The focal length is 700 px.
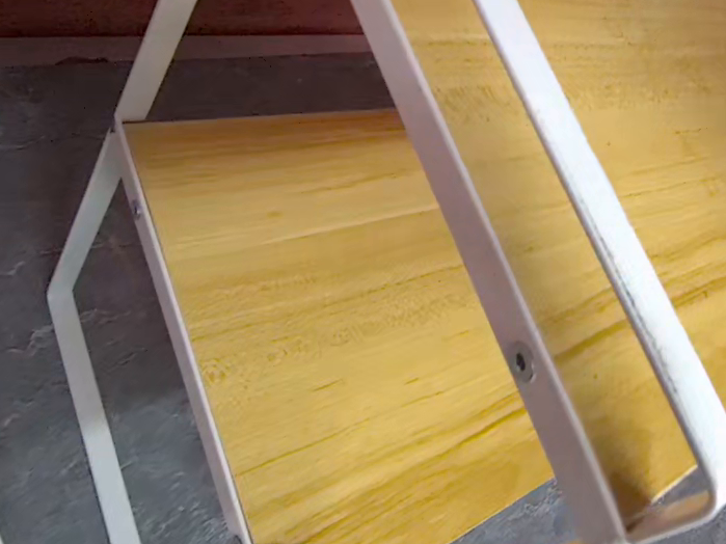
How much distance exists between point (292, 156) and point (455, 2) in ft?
0.610

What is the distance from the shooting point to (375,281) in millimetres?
339

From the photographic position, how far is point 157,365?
1.510ft

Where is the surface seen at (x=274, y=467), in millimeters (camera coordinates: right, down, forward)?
(-28, 66, 291)

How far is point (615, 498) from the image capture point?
0.425ft

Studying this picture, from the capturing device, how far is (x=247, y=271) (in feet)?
1.042

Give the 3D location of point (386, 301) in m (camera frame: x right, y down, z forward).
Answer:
(0.014, 0.012, 0.337)

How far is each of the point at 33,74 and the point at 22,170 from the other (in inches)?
2.64

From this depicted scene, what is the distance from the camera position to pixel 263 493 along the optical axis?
0.285 metres

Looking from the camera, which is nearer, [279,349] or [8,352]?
[279,349]

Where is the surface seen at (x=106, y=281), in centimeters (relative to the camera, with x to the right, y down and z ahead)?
(-13.8, 0.1, 46.9)

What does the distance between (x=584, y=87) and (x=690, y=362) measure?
0.294ft

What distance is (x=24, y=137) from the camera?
487mm

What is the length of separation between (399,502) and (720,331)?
0.171 m

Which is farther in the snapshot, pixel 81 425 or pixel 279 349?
pixel 81 425

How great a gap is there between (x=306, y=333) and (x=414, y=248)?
0.069 meters

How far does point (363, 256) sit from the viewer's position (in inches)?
13.46

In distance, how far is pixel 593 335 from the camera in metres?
0.144

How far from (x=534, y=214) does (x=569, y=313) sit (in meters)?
0.022

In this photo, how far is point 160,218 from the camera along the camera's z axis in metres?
0.313
